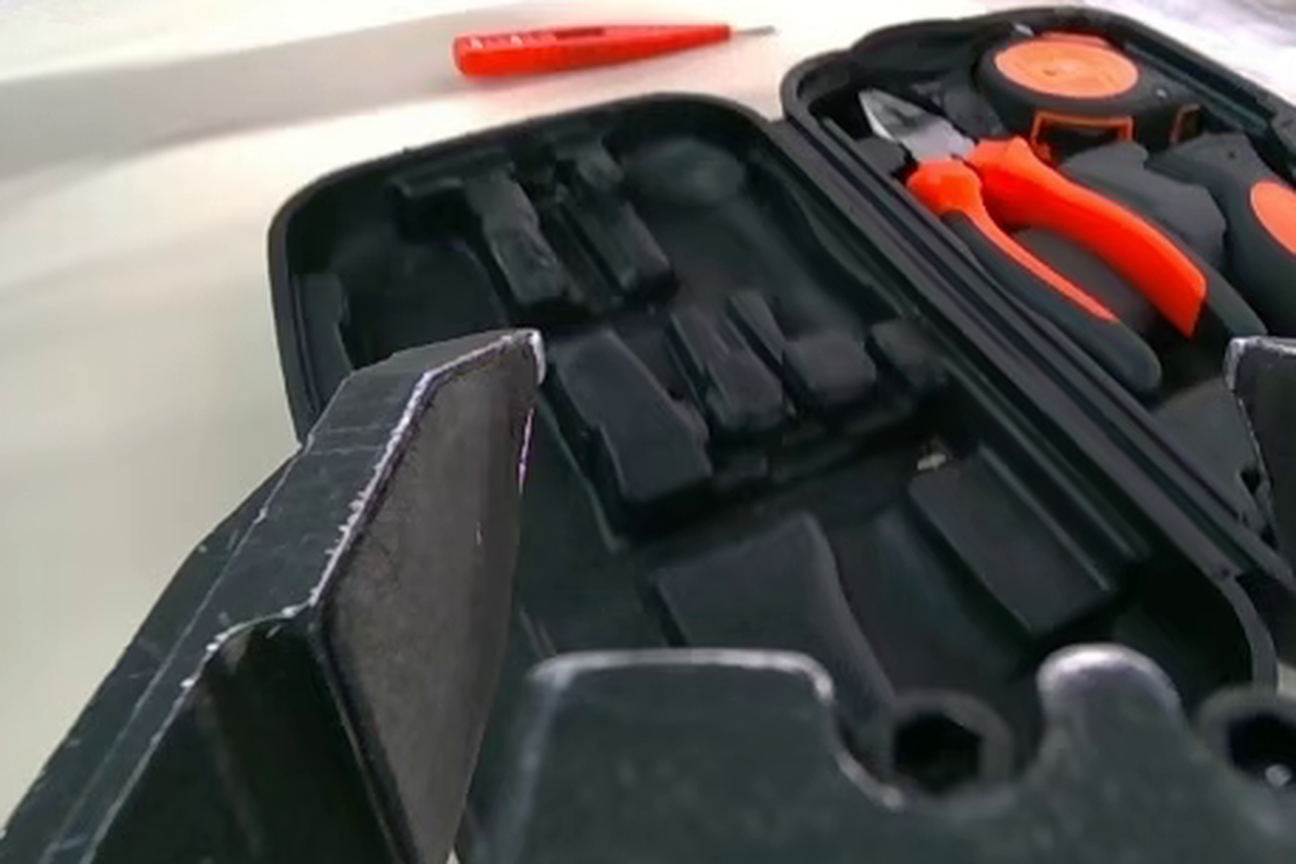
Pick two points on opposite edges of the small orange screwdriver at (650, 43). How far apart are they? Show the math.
Actual span ≈ 12.1 cm
Endpoints: (453, 58), (765, 35)
Span in pixels = √((765 - 453)² + (58 - 35)²) = 313 px
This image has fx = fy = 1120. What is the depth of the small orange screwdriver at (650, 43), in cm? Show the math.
Depth = focal length × actual span / span in pixels = 1120 × 12.1 / 313 = 43.3 cm
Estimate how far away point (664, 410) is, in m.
0.24
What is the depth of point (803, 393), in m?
0.25
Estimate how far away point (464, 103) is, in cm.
38.9
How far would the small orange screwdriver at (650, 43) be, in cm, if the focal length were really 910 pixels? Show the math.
Depth = focal length × actual span / span in pixels = 910 × 12.1 / 313 = 35.2 cm
